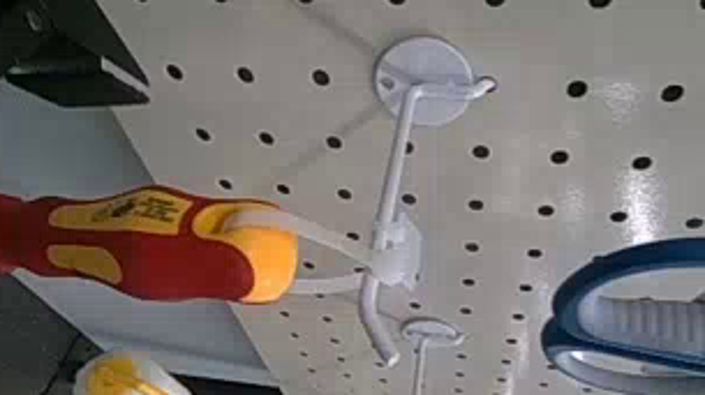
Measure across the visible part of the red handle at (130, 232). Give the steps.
Actual size ≈ 2.7 cm
Edges: (128, 294), (133, 190)
Size in the image = sqrt((133 - 128)^2 + (294 - 190)^2) = 104 px
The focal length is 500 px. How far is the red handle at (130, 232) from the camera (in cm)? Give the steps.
Depth = focal length * actual size / size in the image = 500 * 2.7 / 104 = 13.0 cm
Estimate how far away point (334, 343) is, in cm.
34.9
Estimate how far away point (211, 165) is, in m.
0.22
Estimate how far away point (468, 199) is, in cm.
21.1
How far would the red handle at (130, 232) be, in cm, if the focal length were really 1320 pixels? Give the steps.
Depth = focal length * actual size / size in the image = 1320 * 2.7 / 104 = 34.3 cm
